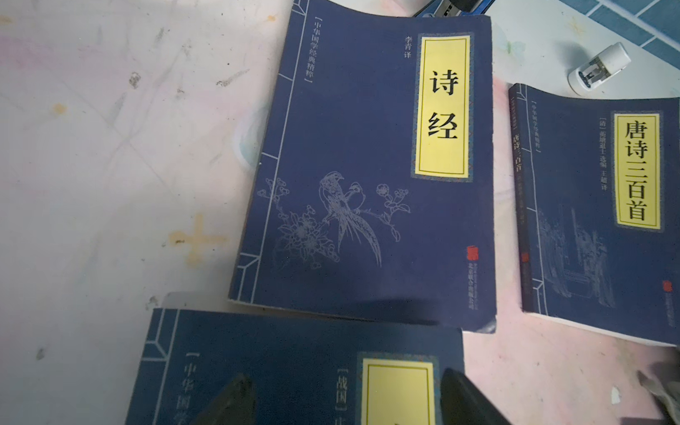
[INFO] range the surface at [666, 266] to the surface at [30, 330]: 37 centimetres
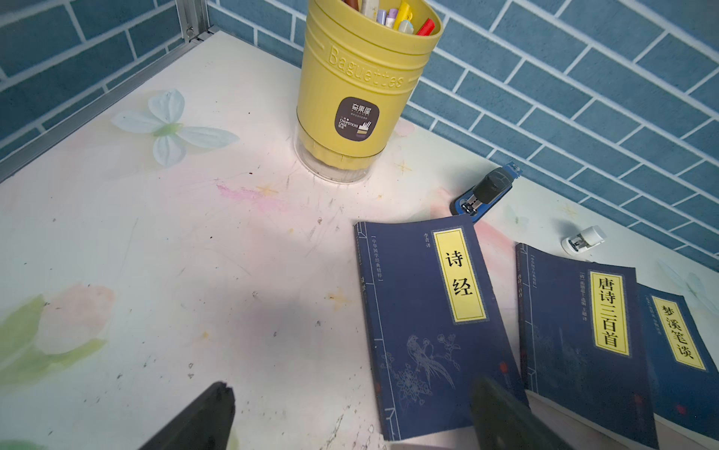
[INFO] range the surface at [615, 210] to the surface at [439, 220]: 46 centimetres
